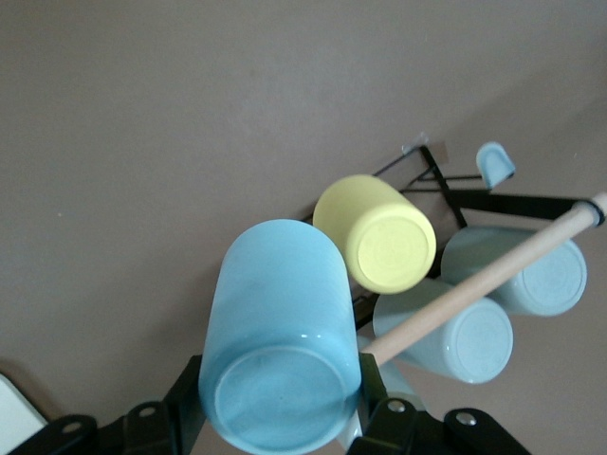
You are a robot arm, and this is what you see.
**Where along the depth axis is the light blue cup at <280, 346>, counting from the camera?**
Looks like 12 centimeters.

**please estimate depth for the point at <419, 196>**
Depth: 39 centimeters.

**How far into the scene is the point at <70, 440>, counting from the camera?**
Somewhere near 10 centimeters.

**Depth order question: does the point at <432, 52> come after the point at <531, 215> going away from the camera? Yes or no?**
yes

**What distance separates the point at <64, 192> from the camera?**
33 centimeters, roughly.

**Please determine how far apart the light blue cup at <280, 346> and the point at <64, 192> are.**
approx 31 centimeters

